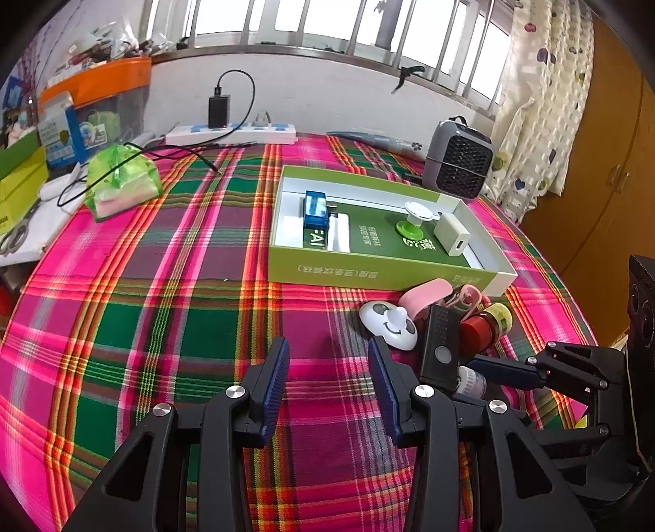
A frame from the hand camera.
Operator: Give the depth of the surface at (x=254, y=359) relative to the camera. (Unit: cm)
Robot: approximately 14 cm
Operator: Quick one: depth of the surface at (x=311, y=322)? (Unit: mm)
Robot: approximately 171 mm
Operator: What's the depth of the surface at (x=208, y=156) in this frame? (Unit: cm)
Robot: approximately 34 cm
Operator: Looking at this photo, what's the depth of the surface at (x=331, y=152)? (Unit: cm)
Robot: approximately 43 cm
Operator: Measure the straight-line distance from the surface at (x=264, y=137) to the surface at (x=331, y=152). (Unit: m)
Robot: approximately 0.13 m
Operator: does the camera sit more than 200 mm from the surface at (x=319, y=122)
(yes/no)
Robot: yes
